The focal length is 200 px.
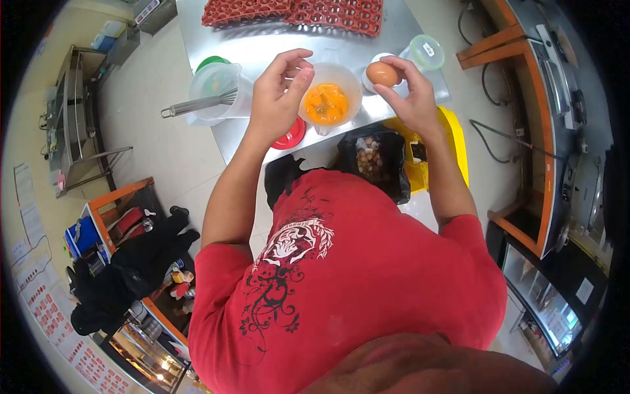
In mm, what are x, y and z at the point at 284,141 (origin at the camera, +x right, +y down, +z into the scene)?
(-79, -165, 603)

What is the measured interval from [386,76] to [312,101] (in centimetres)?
26.3

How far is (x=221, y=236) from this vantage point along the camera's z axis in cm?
32.9

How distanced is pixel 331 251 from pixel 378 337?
0.120m

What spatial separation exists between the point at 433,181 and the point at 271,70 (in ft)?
1.188

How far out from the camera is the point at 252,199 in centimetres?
35.5

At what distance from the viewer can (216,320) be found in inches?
7.37

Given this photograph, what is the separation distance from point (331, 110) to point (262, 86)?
0.305m

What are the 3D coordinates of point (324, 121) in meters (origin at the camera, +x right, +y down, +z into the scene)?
(0.035, -0.192, 0.500)

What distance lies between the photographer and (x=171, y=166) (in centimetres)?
146.8

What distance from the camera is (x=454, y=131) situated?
489 millimetres

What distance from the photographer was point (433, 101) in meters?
0.251

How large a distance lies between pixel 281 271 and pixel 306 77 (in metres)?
0.233

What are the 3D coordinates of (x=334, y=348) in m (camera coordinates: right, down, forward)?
(0.021, 0.138, 0.144)

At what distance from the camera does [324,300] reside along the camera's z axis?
0.600 ft

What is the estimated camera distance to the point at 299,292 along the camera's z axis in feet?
0.637

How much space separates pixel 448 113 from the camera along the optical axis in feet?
1.640
